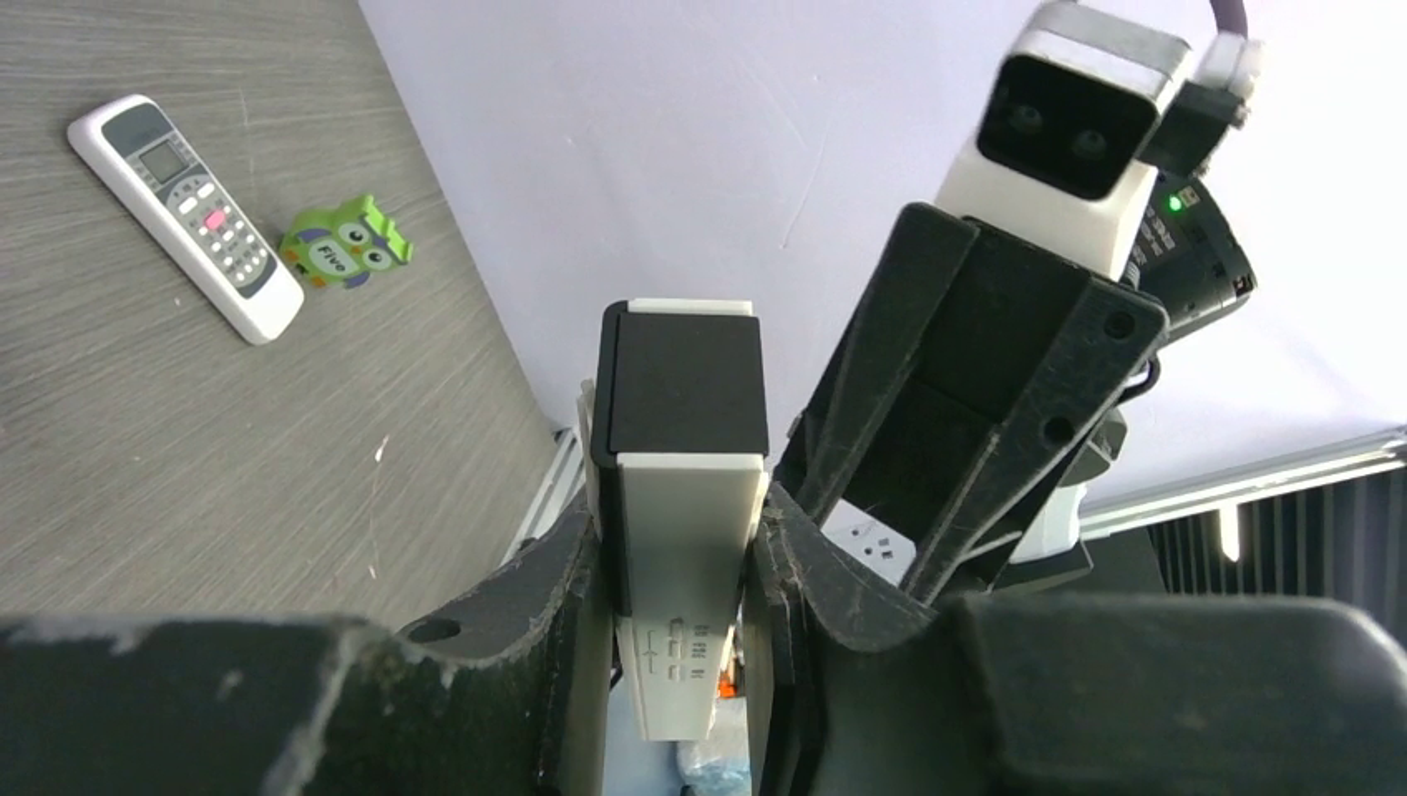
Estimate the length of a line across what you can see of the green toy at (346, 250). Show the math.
True span ~ 5.2 cm
Opposite edges: (327, 209), (362, 282)
Span in pixels = sqrt((362 - 327)**2 + (282 - 209)**2) = 81 px
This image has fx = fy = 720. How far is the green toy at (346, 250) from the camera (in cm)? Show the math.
Depth = focal length * true span / span in pixels = 720 * 5.2 / 81 = 46.2 cm
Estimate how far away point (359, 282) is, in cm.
48.4
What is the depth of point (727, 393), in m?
0.098
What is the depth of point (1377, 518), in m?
2.684
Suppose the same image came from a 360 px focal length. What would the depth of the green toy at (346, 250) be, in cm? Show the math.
Depth = focal length * true span / span in pixels = 360 * 5.2 / 81 = 23.1 cm
